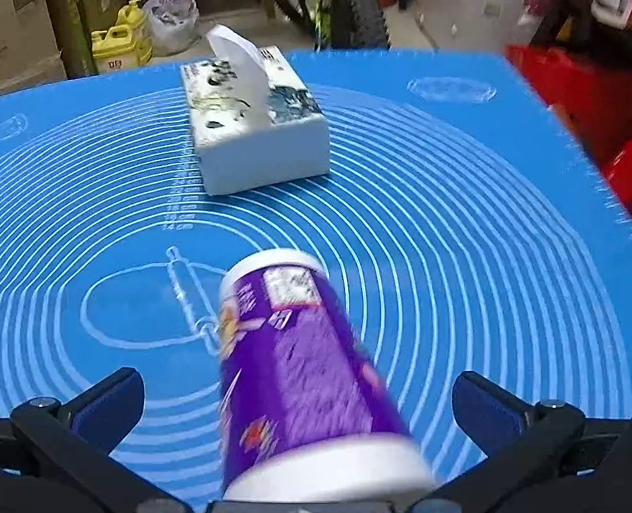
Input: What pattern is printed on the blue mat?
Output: The blue mat is printed with white concentric rings.
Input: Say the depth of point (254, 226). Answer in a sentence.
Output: By my estimate, point (254, 226) is 30.0 cm from the camera.
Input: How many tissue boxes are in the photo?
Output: There is one tissue box.
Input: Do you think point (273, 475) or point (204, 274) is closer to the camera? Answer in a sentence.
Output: Measured from the camera, the closer of point (273, 475) and point (204, 274) is point (273, 475).
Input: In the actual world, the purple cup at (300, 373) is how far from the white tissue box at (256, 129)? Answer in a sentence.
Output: The segment joining the purple cup at (300, 373) and the white tissue box at (256, 129) has a length of 18.4 cm.
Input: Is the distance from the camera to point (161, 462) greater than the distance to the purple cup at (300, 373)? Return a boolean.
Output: true
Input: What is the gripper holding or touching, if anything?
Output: The gripper does not appear to be holding anything, as its fingers are open on either side of a purple container.
